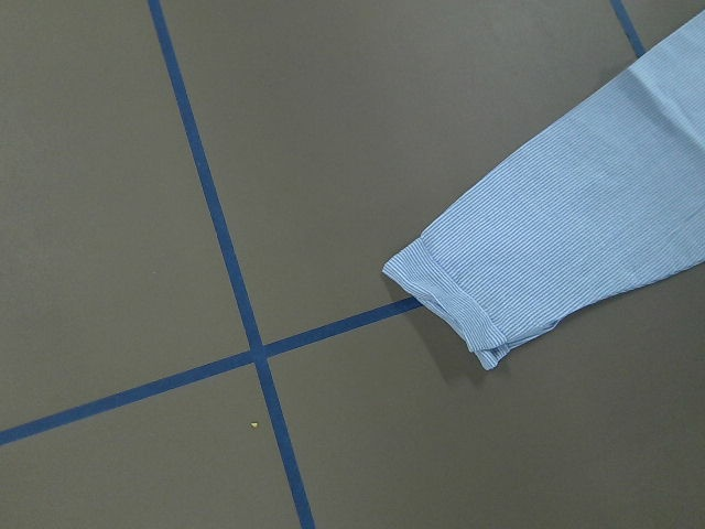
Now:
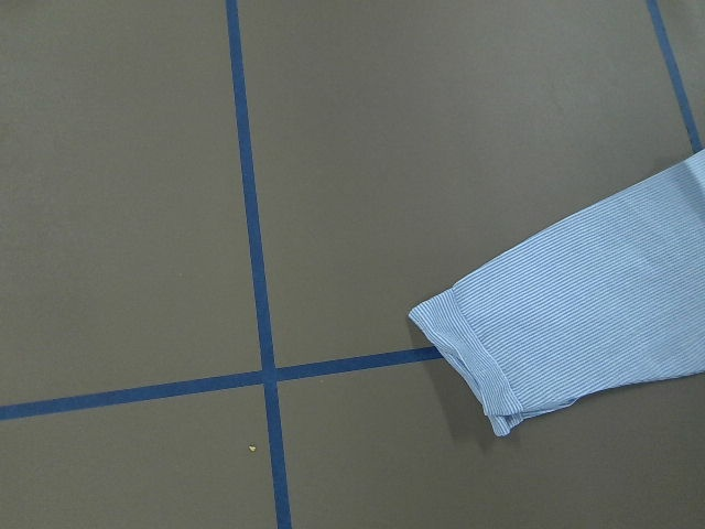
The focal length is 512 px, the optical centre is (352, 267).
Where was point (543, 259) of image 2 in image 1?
[505, 192]
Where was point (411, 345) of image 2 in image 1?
[390, 299]
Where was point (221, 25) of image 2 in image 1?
[147, 20]
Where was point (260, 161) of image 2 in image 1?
[210, 148]
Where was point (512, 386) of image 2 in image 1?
[493, 320]
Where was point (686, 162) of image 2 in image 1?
[631, 68]
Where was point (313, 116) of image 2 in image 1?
[254, 93]
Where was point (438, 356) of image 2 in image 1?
[418, 305]
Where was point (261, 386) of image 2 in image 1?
[252, 365]
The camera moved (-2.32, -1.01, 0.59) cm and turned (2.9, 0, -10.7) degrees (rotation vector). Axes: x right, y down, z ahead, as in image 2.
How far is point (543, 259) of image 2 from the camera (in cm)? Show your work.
Same point in image 1: (505, 192)
Lens distortion: small
Without the rotation = (505, 192) rotated by (-2.9, 0, 10.7) degrees = (513, 248)
Parallax in x = 513 - 543 = -30 px
Pixels from centre = 513 - 352 = 161 px
Depth = (focal length × move right - pixels from centre × move ahead) / parallax = (512 × (-2.32) - 161 × 0.59) / (-30) = (-1187.84 - 94.99) / (-30) = -1282.83 / (-30) = 42.8 cm
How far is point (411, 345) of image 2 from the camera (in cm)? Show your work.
Same point in image 1: (390, 299)
Lens distortion: small
Without the rotation = (390, 299) rotated by (-2.9, 0, 10.7) degrees = (381, 332)
Parallax in x = 381 - 411 = -30 px
Pixels from centre = 381 - 352 = 29 px
Depth = (focal length × move right - pixels from centre × move ahead) / parallax = (512 × (-2.32) - 29 × 0.59) / (-30) = (-1187.84 - 17.11) / (-30) = -1204.95 / (-30) = 40.2 cm
